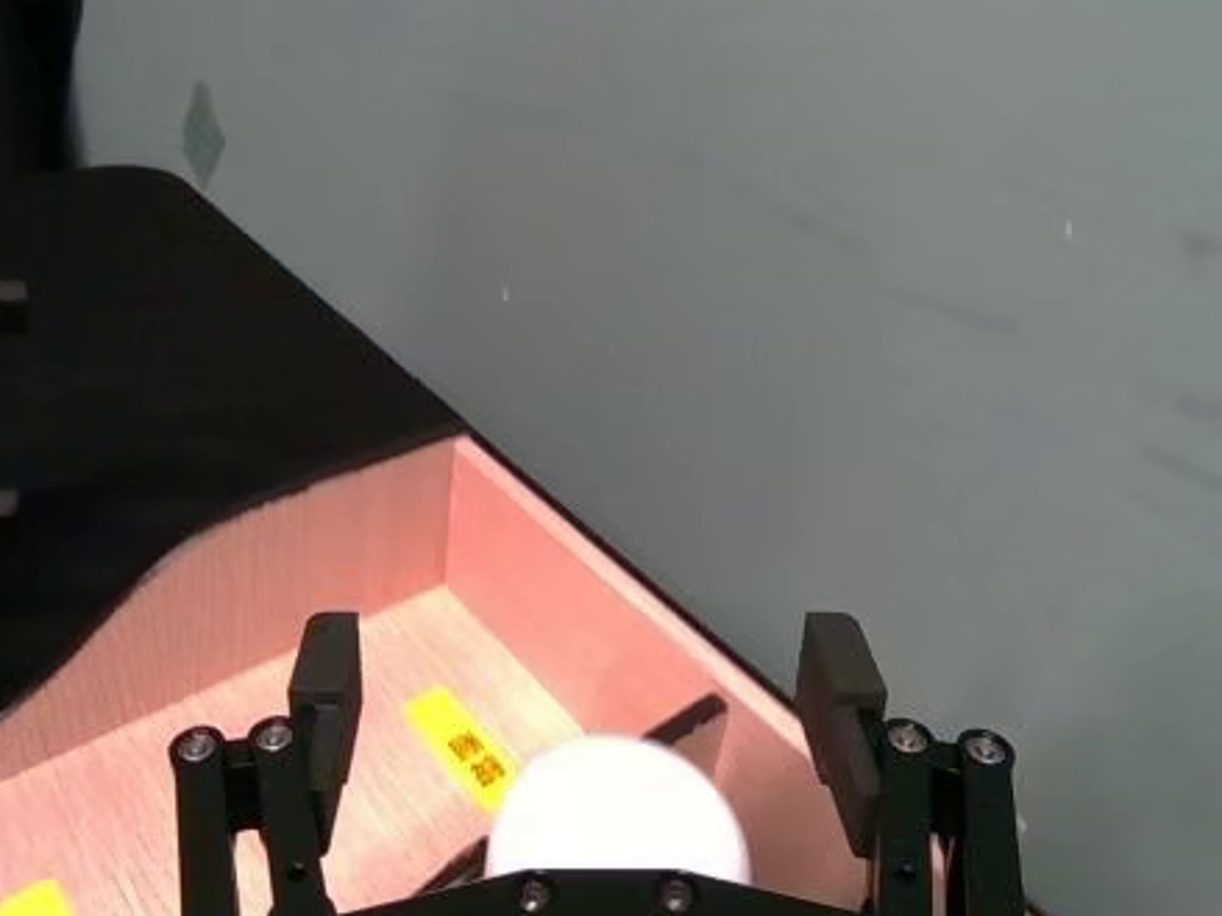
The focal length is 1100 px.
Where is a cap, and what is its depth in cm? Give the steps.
Pixel: (613, 817)
Opposite edges: (501, 804), (732, 811)
Size in pixels = sqrt((732 - 501)**2 + (811 - 804)**2) = 231 px
True size ~ 3.2 cm
Distance = focal length * true size / size in pixels = 1100 * 3.2 / 231 = 15.2 cm
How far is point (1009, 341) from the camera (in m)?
0.325
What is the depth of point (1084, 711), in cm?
33.3
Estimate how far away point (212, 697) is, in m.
0.292
